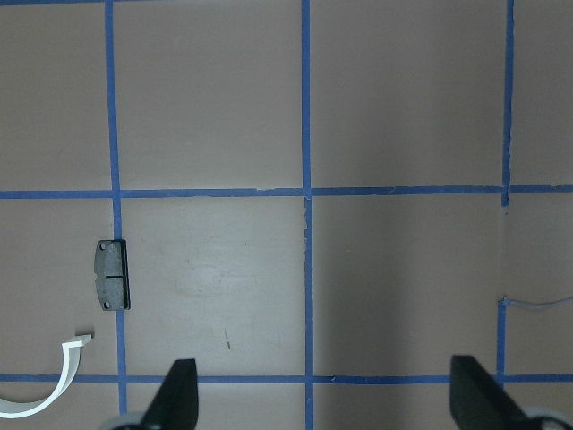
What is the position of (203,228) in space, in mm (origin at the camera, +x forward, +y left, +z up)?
(521, 107, -15)

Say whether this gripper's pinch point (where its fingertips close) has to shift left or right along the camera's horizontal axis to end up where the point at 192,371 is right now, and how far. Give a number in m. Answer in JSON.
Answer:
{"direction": "left", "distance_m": 0.045}

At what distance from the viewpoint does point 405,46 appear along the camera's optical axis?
50.2 cm

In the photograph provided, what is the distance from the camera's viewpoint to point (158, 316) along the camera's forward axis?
530 millimetres

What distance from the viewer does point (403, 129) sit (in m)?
0.51

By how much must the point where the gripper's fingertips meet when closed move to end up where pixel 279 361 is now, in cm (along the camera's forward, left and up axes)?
(37.0, 2.4, -12.7)

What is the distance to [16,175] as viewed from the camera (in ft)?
1.71

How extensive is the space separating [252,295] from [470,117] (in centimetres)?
34.6

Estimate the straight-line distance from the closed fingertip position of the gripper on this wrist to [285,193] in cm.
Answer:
36.7

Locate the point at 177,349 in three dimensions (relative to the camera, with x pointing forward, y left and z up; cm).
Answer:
(53.2, 14.2, -17.0)

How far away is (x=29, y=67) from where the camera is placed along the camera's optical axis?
1.681ft

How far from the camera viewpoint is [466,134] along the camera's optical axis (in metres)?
0.51

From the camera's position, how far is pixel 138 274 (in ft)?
1.73

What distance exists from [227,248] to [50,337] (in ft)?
0.85

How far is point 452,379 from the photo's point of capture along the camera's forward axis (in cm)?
14.4

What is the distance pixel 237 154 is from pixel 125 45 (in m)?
0.19

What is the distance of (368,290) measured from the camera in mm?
522

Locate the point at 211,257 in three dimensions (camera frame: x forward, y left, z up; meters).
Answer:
(0.523, 0.097, -0.052)

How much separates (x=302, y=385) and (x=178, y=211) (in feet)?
0.89

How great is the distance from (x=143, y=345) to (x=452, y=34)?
54.4 cm

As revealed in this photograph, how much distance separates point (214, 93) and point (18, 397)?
0.47 meters

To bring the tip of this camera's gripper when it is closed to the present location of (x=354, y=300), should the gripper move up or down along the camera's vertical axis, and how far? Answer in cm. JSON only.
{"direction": "down", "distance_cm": 4.8}
